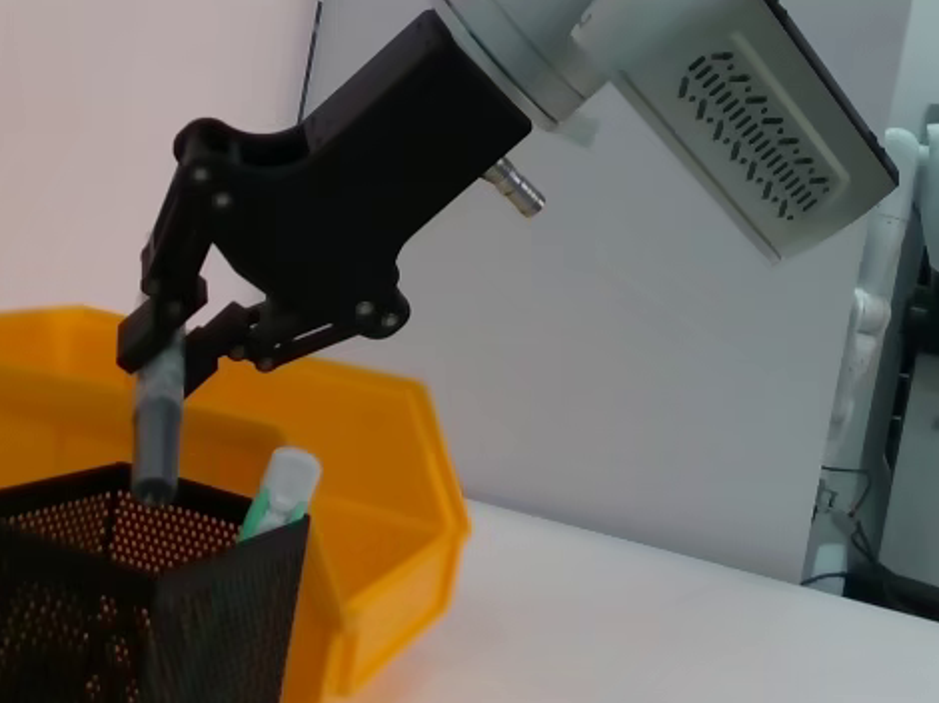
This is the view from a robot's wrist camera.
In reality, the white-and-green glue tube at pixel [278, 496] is 15 millimetres wide.
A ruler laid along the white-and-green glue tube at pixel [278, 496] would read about 25 millimetres.
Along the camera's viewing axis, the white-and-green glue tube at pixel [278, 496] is 355 millimetres out.
